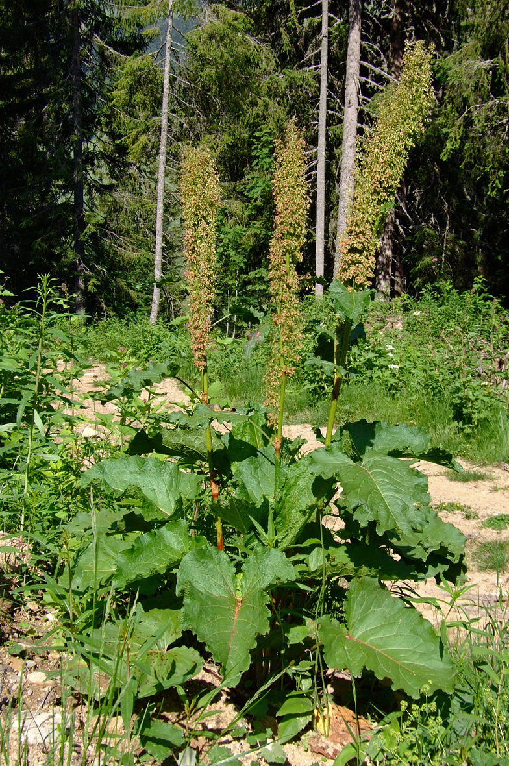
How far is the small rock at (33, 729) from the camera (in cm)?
167.7
